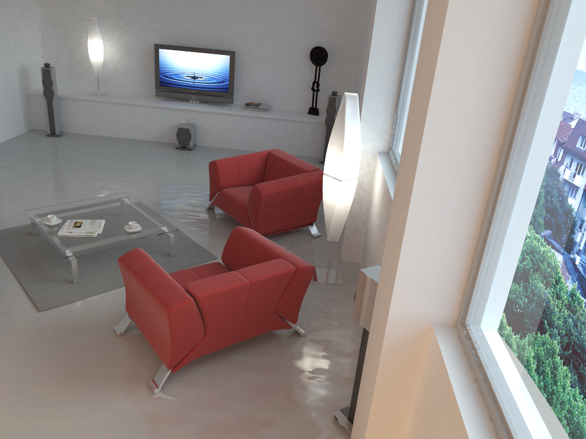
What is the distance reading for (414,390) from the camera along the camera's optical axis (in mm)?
2428

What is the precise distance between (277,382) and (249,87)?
6403 millimetres

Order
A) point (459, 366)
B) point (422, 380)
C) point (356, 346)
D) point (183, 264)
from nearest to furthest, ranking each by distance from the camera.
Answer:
point (459, 366)
point (422, 380)
point (356, 346)
point (183, 264)

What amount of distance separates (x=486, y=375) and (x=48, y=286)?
3.79 meters

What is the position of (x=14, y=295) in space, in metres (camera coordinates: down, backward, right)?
(0.64, -4.25, -2.33)

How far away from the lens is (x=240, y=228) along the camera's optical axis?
423 cm

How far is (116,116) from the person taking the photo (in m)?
8.66

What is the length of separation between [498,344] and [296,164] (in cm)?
420

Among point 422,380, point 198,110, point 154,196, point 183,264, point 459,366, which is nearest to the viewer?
point 459,366

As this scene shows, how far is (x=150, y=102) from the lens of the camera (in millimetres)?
8575

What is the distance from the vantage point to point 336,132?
173 inches

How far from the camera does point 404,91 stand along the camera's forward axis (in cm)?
443

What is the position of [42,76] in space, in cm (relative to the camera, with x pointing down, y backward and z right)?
(-229, -812, -401)

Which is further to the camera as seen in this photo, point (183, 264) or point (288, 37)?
point (288, 37)

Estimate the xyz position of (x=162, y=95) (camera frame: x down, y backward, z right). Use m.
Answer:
(-2.16, -8.82, -2.27)

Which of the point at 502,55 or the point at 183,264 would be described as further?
the point at 183,264

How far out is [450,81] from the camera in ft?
6.09

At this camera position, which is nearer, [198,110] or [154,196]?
[154,196]

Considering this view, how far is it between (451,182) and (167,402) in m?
2.37

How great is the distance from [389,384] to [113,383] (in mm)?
1973

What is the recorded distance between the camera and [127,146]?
27.4 feet

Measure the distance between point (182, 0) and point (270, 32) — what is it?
154 cm

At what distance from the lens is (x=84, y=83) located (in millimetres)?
9071
